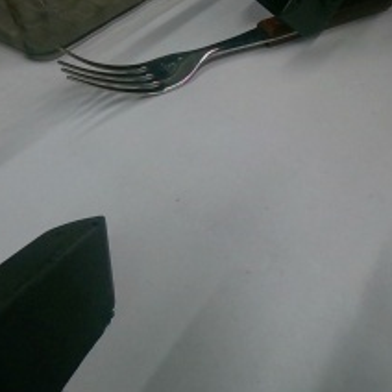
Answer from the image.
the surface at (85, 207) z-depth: 15.6 centimeters.
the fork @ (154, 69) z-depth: 20.0 centimeters.
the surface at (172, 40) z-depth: 22.1 centimeters.
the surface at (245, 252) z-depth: 14.2 centimeters.
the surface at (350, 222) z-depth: 14.8 centimeters.
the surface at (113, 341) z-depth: 12.6 centimeters.
